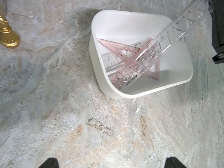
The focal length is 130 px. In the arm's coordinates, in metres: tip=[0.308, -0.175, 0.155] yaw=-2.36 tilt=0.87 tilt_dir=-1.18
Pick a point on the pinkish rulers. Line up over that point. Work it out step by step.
Pinkish rulers: pixel (119, 49)
Going straight down, the gripper lands at: (76, 148)
Offset right in the image ≈ 0.084 m
Offset up in the image ≈ 0.207 m
Image right, in the arm's axes = (cos(yaw), sin(yaw)) = (cos(-2.36), sin(-2.36)) = (-0.710, -0.704)
Image up, in the arm's axes = (-sin(yaw), cos(yaw)) = (0.704, -0.710)
Move = offset right × image right + offset up × image up = 0.084 × (-0.710, -0.704) + 0.207 × (0.704, -0.710) = (0.086, -0.206) m
Target = tip + move = (0.308, -0.175) + (0.086, -0.206) = (0.394, -0.381) m
Length of the move = √(0.086² + (-0.206)²) = 0.223 m
Lined up to begin with (within 0.02 m)? 0.223 ≥ 0.02, so no
